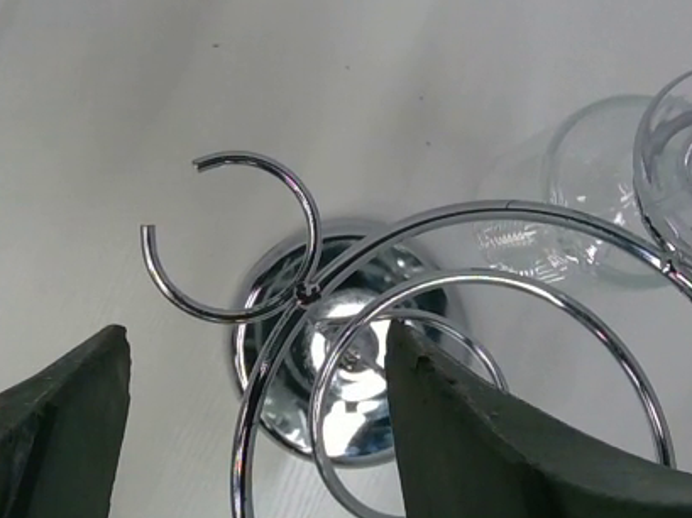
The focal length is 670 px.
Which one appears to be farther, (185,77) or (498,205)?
(185,77)

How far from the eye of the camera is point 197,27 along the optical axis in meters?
0.400

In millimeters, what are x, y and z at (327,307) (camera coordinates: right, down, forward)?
(-12, 28, 389)

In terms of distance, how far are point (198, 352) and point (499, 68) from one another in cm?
25.8

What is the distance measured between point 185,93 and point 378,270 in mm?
159

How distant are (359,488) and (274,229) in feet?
0.549

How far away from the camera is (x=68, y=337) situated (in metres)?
0.389

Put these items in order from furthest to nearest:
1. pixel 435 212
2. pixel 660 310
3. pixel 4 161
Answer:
pixel 660 310, pixel 4 161, pixel 435 212

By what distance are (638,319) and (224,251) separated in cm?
26.3

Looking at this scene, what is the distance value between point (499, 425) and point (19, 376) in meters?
0.369

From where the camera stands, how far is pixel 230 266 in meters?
0.402

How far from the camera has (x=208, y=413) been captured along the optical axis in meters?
0.400

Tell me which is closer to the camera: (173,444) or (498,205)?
(498,205)

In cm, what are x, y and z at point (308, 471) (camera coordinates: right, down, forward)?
(-2.4, 13.0, 40.8)

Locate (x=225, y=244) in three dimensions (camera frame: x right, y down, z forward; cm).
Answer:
(-7.4, -0.9, 40.2)

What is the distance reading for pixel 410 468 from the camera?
0.413 ft

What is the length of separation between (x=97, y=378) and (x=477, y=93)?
14.03 inches

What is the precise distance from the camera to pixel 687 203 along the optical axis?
0.627ft

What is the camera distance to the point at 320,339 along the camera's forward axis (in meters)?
0.388

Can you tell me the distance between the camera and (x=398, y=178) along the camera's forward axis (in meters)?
0.416

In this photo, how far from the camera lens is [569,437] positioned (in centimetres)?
9.0

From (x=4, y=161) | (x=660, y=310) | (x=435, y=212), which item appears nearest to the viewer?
(x=435, y=212)

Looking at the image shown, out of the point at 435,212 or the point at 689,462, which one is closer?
the point at 435,212
